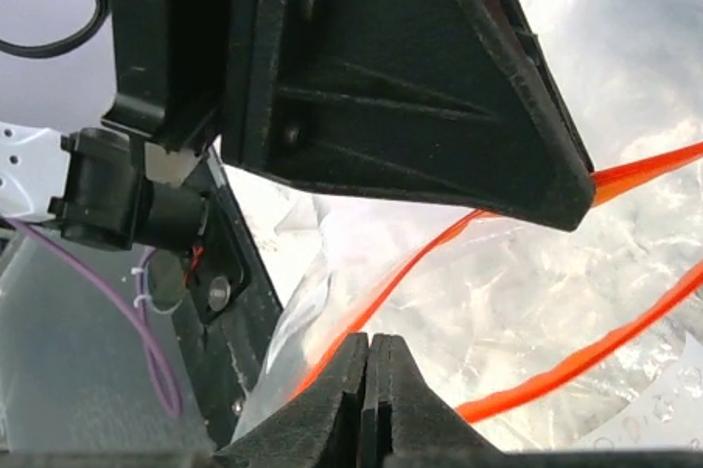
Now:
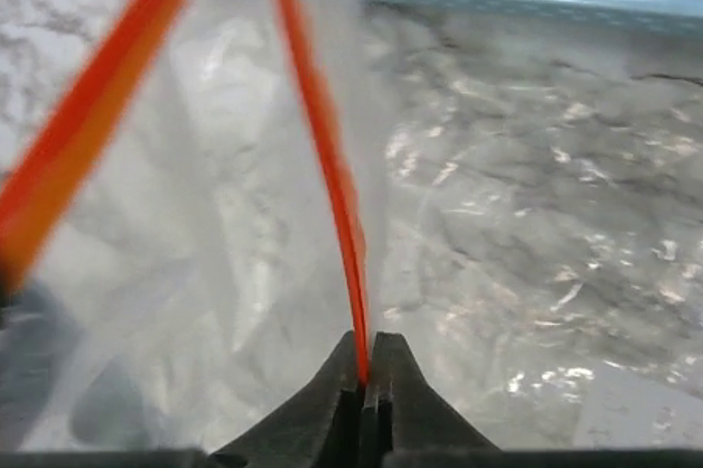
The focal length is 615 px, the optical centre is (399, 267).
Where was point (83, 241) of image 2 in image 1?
hidden
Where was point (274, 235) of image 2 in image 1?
hidden
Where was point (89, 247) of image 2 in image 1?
hidden
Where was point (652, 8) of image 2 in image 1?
out of view
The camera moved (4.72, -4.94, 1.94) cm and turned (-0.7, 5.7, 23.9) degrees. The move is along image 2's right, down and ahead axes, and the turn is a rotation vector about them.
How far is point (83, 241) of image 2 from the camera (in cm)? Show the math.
Match in image 1: hidden, so can't triangulate
Depth by eye ≈ 47.0 cm
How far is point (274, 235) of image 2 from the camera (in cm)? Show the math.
Match in image 1: hidden, so can't triangulate
Depth by eye ≈ 37.6 cm
